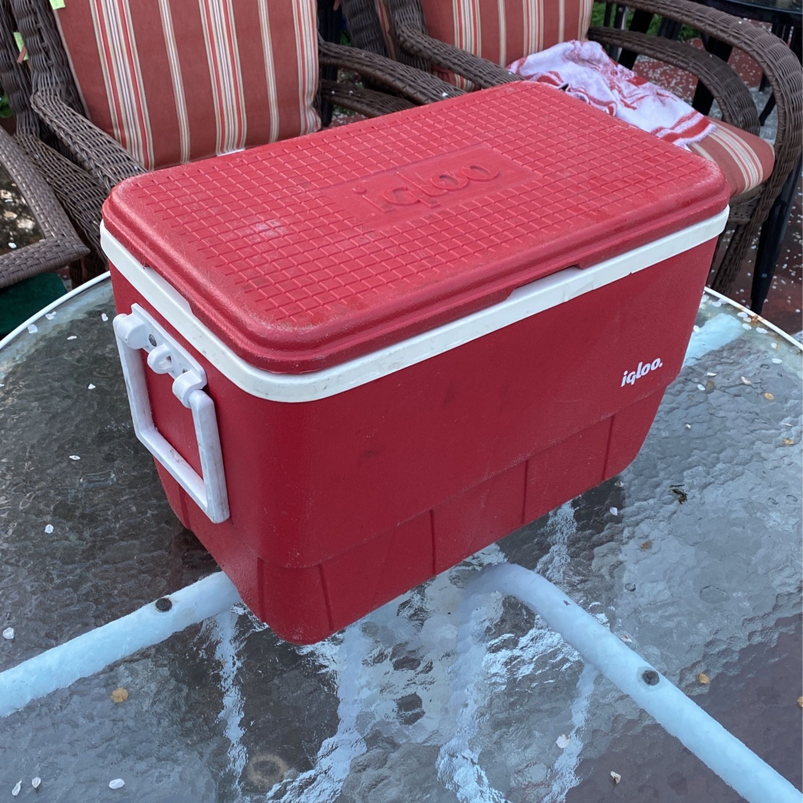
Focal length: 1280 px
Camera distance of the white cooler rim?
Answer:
108.1 centimetres
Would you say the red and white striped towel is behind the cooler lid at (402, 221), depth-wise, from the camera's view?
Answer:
Yes
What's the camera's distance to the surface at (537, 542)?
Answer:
142.6 centimetres
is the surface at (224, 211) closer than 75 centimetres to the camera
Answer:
No
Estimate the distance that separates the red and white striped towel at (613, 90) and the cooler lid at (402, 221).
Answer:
144.9 centimetres
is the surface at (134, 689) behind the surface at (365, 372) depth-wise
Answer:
Yes
